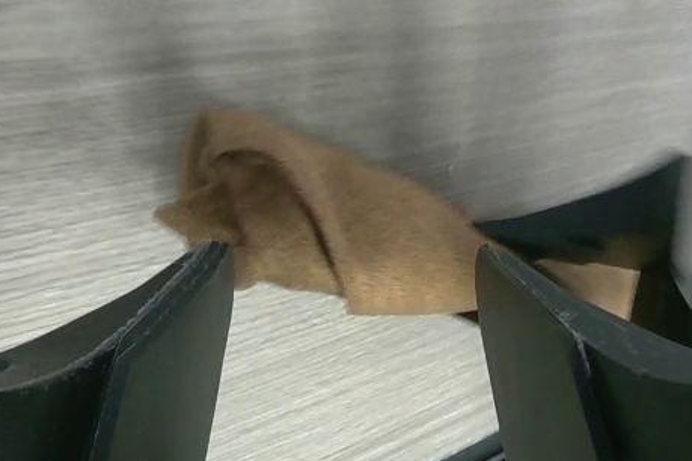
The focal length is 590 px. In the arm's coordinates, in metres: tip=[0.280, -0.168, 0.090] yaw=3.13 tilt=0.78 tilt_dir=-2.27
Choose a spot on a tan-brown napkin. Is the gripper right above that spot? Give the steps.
Tan-brown napkin: pixel (314, 219)
Where the gripper would land: (283, 209)
Gap right in the image: about 0.007 m
Gap up in the image: about -0.004 m
Image right, in the arm's axes = (cos(yaw), sin(yaw)) = (cos(3.13), sin(3.13)) = (-1.000, 0.012)
Image up, in the arm's axes = (-sin(yaw), cos(yaw)) = (-0.012, -1.000)
Move = gap right * image right + gap up * image up = 0.007 * (-1.000, 0.012) + (-0.004) * (-0.012, -1.000) = (-0.007, 0.004) m
Goal = tip + move = (0.280, -0.168) + (-0.007, 0.004) = (0.273, -0.164) m
Length of the move = sqrt((-0.007)^2 + 0.004^2) = 0.008 m
Lined up (within 0.02 m)? 0.008 < 0.02, so yes
